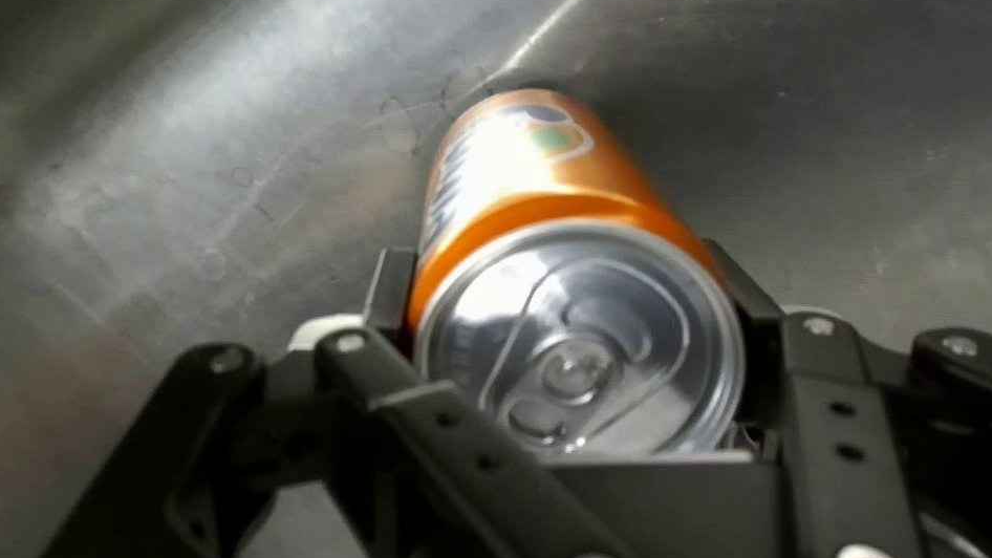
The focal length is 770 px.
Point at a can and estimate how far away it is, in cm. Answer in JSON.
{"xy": [573, 319], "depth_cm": 13.4}
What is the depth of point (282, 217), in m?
0.230
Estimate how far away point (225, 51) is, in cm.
21.3
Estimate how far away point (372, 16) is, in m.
0.206
